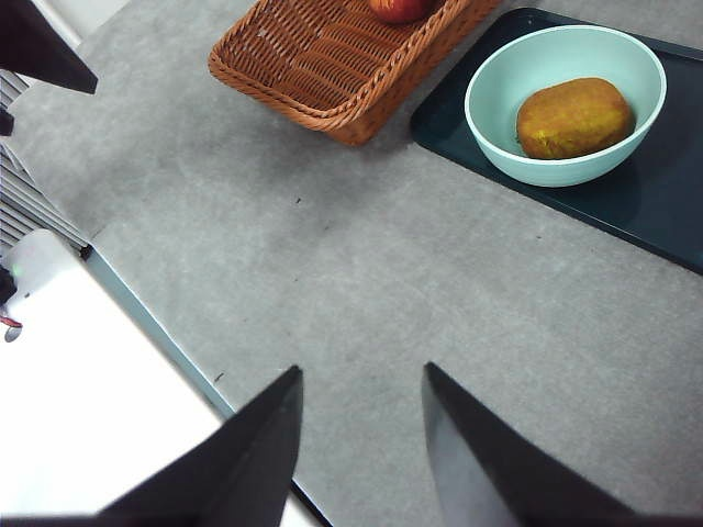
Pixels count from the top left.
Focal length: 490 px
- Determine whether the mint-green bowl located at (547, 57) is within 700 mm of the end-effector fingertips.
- yes
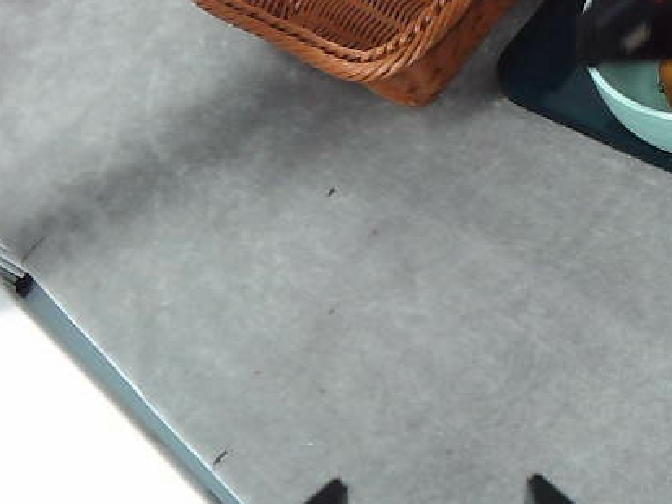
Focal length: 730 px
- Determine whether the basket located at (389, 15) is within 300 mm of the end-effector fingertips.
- no
